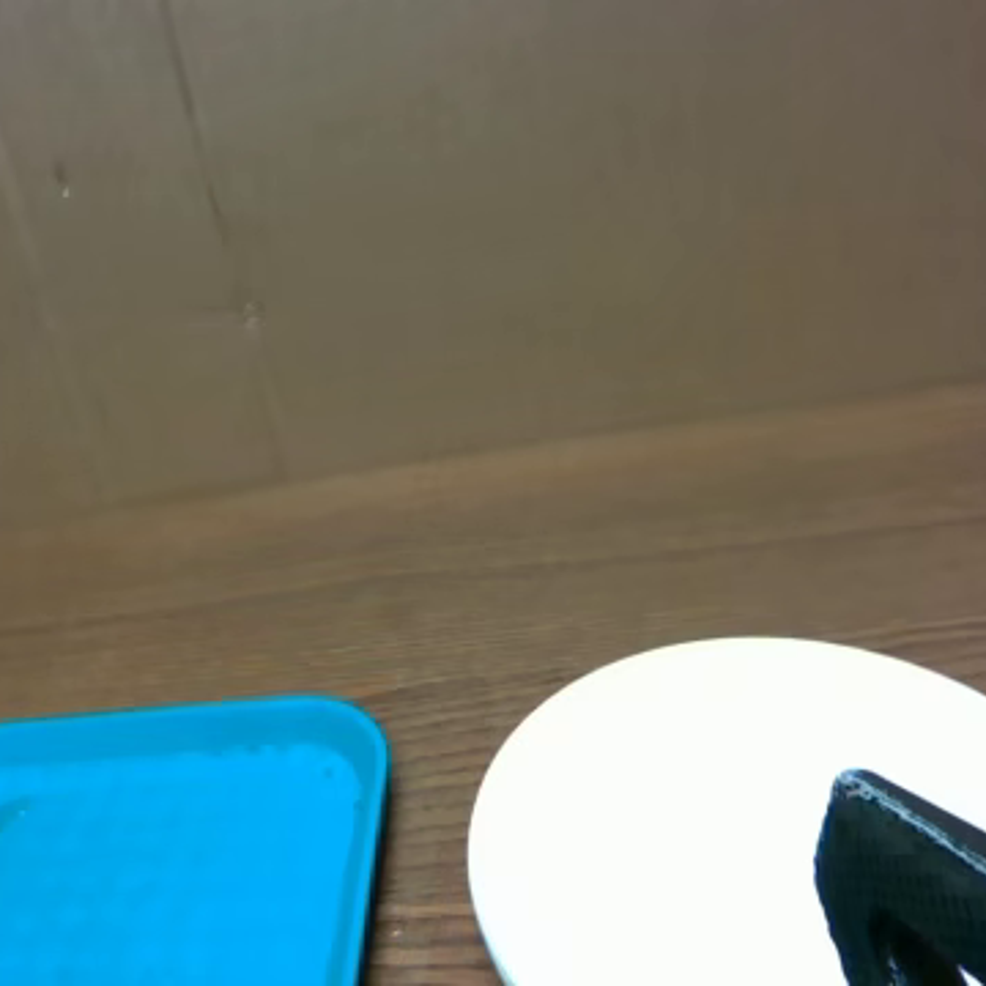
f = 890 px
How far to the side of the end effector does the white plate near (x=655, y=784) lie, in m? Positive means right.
0.095
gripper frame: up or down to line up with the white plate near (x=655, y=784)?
down
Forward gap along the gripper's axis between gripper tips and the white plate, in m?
0.177
